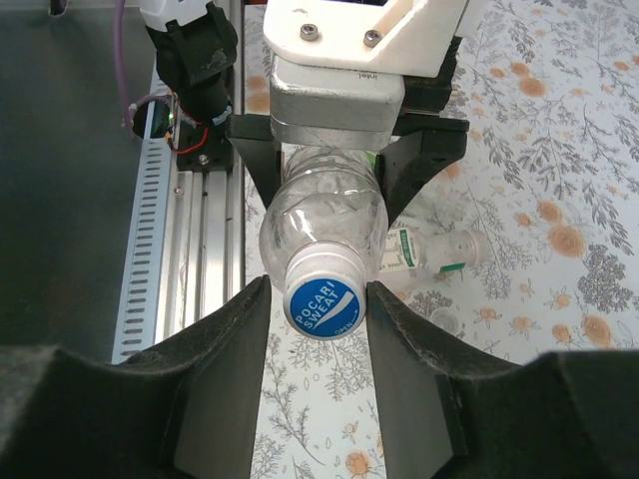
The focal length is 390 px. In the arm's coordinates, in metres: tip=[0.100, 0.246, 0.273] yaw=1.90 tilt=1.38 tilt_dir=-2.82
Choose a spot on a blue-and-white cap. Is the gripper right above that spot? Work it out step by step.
Blue-and-white cap: pixel (321, 302)
Where the gripper would land: (316, 288)
Gap right in the image ≈ 0.001 m
Gap up in the image ≈ -0.009 m
Image right, in the arm's axes = (cos(yaw), sin(yaw)) = (cos(1.90), sin(1.90)) = (-0.323, 0.946)
Image up, in the arm's axes = (-sin(yaw), cos(yaw)) = (-0.946, -0.323)
Move = gap right × image right + gap up × image up = 0.001 × (-0.323, 0.946) + (-0.009) × (-0.946, -0.323) = (0.008, 0.004) m
New position = tip + move = (0.100, 0.246) + (0.008, 0.004) = (0.108, 0.250) m
Distance to move = √(0.008² + 0.004²) = 0.009 m
Lined up (within 0.02 m)? 0.009 < 0.02, so yes
